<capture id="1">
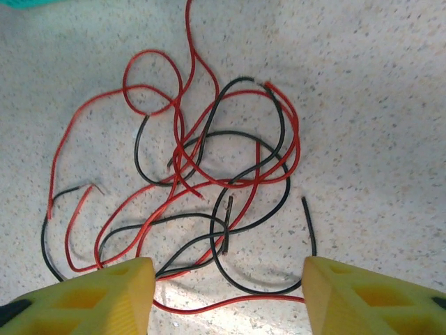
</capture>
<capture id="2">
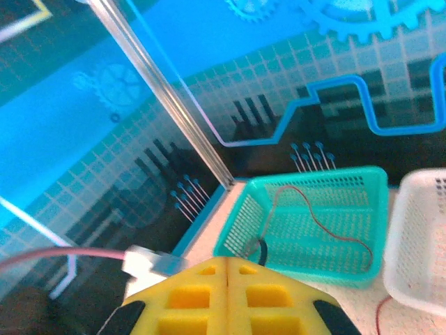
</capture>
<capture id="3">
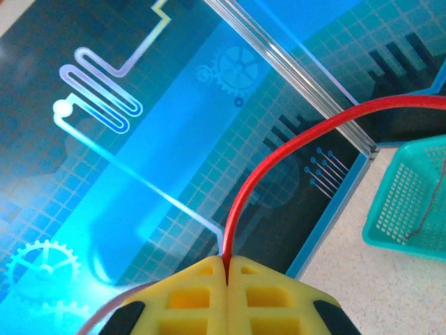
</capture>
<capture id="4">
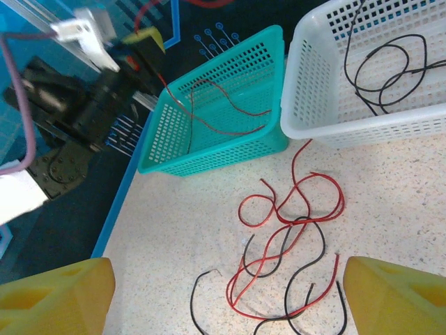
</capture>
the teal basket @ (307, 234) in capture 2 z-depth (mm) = 662
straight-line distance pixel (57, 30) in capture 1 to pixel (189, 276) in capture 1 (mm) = 316
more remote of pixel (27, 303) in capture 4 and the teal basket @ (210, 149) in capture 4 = teal basket @ (210, 149) in capture 4
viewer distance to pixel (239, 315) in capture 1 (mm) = 211
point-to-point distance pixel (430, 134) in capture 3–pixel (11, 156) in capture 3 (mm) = 1018
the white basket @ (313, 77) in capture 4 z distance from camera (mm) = 455
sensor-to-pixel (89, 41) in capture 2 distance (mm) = 709
